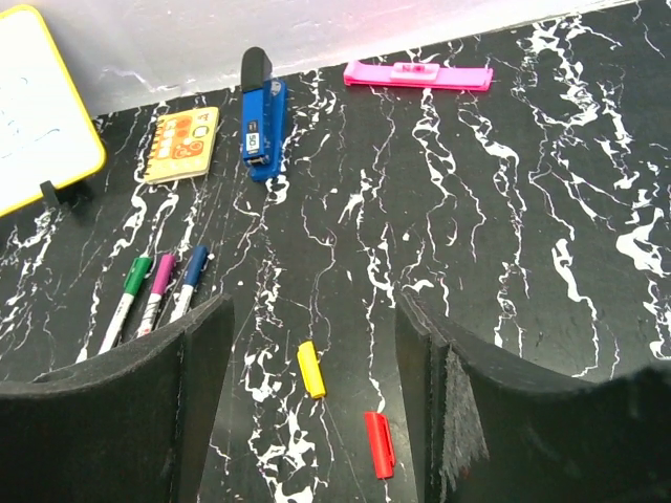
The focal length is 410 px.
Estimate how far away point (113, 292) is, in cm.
41.1
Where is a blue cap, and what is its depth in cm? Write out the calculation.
Pixel: (199, 257)
Edges: (188, 284), (203, 245)
Apparent size = sqrt((203 - 188)^2 + (284 - 245)^2) = 42 px
True size ≈ 4.1 cm
Depth = focal length * true size / apparent size = 410 * 4.1 / 42 = 40.0 cm
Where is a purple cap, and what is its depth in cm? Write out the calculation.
Pixel: (169, 261)
Edges: (157, 293), (170, 254)
Apparent size = sqrt((170 - 157)^2 + (293 - 254)^2) = 41 px
True size ≈ 4.0 cm
Depth = focal length * true size / apparent size = 410 * 4.0 / 41 = 40.0 cm
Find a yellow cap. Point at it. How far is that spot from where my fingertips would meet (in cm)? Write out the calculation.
Where the fingertips would meet: at (313, 301), depth ≈ 14.9 cm
Yellow cap: at (308, 364), depth ≈ 31.4 cm
Ahead = object depth - fingertip depth = 31.4 - 14.9 = 16.5 cm
Right of the fingertips ≈ -1.3 cm
Down from the fingertips ≈ 6.6 cm
Distance = sqrt(ahead^2 + right^2 + down^2) = sqrt(16.5^2 + (-1.3)^2 + 6.6^2) = 17.8 cm
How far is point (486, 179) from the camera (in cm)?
36.5
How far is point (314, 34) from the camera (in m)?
0.493
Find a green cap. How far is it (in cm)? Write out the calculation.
Pixel: (143, 262)
Edges: (127, 292), (145, 257)
Apparent size = sqrt((145 - 127)^2 + (292 - 257)^2) = 39 px
True size ≈ 3.9 cm
Depth = focal length * true size / apparent size = 410 * 3.9 / 39 = 41.0 cm
